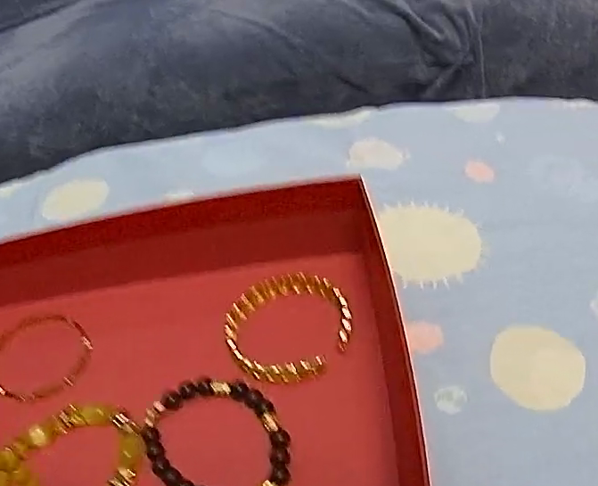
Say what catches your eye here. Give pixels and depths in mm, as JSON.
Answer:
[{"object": "red tray", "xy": [408, 420], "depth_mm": 175}]

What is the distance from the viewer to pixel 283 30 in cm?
76.0

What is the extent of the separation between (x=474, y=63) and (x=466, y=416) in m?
0.692

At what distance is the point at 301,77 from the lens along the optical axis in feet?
2.563

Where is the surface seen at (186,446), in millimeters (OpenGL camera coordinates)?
(-46, -84, -214)

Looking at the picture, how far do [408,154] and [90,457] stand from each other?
26.2 cm

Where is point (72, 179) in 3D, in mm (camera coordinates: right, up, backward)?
(-165, 53, -391)

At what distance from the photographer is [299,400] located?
226 millimetres

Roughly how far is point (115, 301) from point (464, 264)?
18.5cm

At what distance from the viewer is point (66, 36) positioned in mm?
824

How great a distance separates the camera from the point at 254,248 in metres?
0.281

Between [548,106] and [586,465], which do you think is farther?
[548,106]

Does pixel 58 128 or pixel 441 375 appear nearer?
pixel 441 375

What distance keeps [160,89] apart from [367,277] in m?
0.592

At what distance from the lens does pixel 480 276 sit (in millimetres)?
271

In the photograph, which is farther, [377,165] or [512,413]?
[377,165]

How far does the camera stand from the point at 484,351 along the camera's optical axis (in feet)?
0.780

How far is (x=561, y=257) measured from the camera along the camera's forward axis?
0.277 meters
